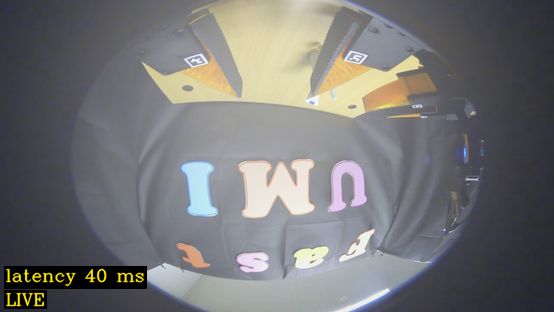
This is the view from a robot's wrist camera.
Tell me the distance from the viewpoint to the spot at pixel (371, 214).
60.6 cm

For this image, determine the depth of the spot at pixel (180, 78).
34.3 cm

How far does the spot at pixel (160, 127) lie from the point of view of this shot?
50.1 cm

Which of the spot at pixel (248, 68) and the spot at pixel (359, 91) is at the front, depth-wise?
the spot at pixel (248, 68)

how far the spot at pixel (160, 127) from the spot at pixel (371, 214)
128.9 cm

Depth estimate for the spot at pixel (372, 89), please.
42.3 cm

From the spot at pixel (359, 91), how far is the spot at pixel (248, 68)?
45.4 cm

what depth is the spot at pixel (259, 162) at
61.1 cm

